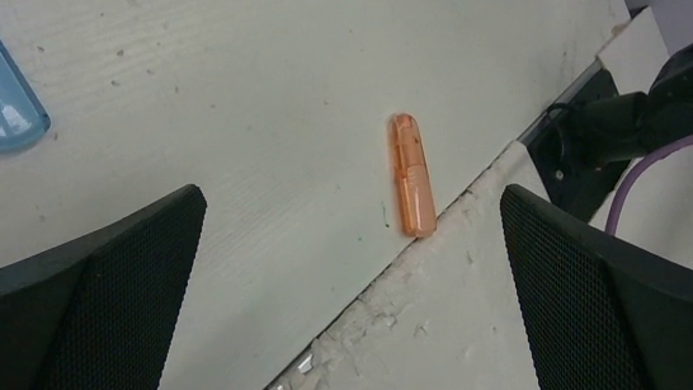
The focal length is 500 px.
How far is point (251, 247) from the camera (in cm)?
26.8
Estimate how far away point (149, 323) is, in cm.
11.2
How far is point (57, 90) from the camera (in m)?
0.221
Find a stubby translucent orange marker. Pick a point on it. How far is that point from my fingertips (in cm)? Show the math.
Where the fingertips would meet: at (346, 216), depth ≈ 14.8 cm
Stubby translucent orange marker: at (418, 212), depth ≈ 33.6 cm
Forward = object depth - fingertip depth = 33.6 - 14.8 = 18.8 cm
Right of the fingertips ≈ 3.9 cm
Down from the fingertips ≈ 2.9 cm
Distance = sqrt(forward^2 + right^2 + down^2) = sqrt(18.8^2 + 3.9^2 + 2.9^2) = 19.4 cm
